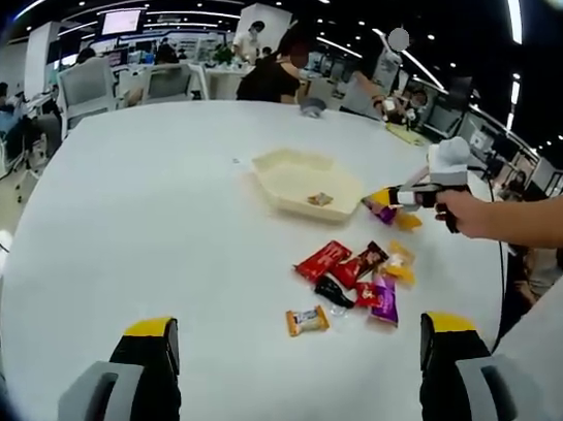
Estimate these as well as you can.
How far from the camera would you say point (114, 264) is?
~20.0 cm.
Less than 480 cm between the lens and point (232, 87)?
Yep.
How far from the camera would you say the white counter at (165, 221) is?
~27.4 cm.
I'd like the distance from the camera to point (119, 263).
~20.4 cm.
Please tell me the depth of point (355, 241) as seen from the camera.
~32.2 cm.
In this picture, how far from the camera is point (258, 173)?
~37.1 cm.
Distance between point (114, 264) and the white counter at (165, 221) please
~9.7 cm.
